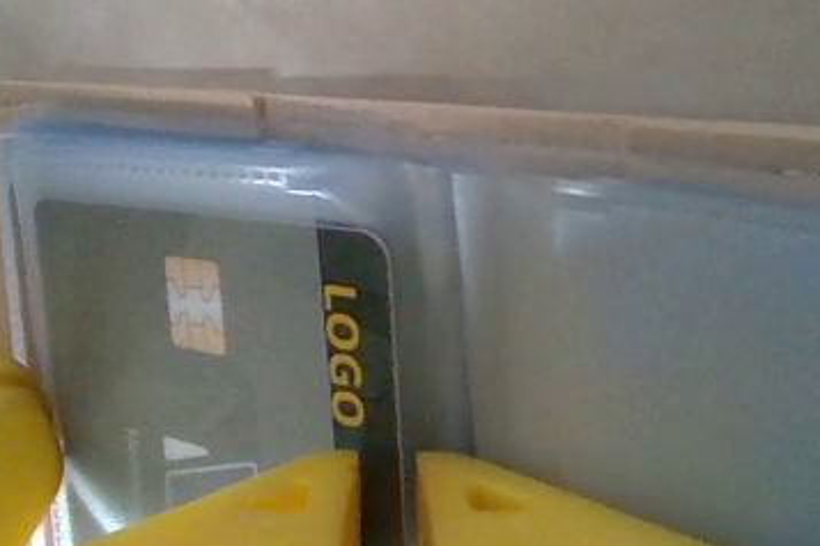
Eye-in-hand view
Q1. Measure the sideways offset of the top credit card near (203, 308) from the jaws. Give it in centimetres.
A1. 2.2 centimetres left.

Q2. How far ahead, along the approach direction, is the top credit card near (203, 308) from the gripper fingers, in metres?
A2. 0.020 metres.

